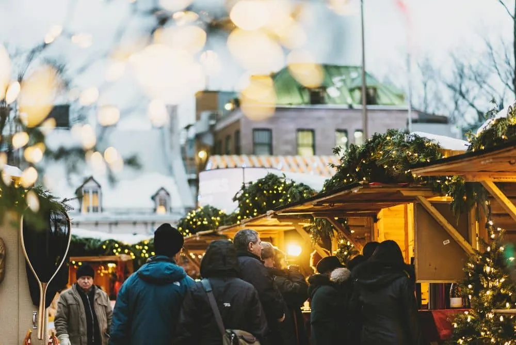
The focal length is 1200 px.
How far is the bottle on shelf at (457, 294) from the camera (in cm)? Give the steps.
Opposite edges: (456, 283), (457, 308)
Real size ~ 29.6 cm
Apparent size = sqrt((457 - 456)**2 + (308 - 283)**2) = 25 px
Depth = focal length * real size / apparent size = 1200 * 29.6 / 25 = 1420.8 cm
